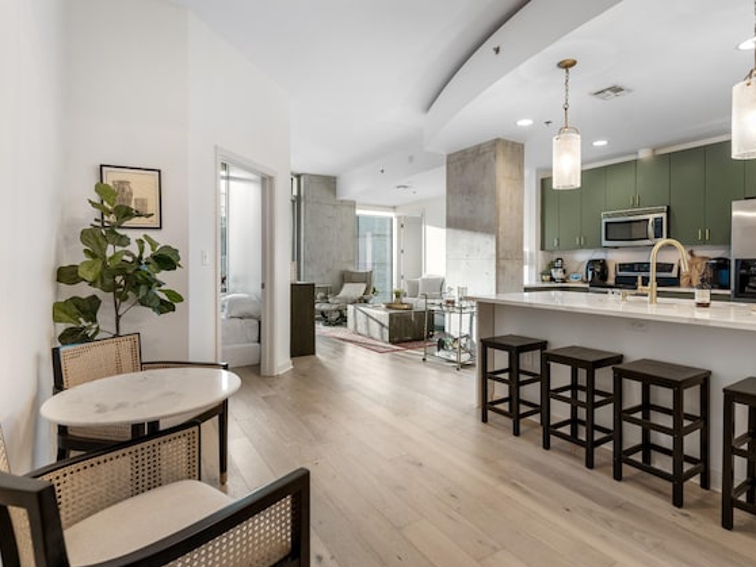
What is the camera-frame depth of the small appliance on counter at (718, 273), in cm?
487.5
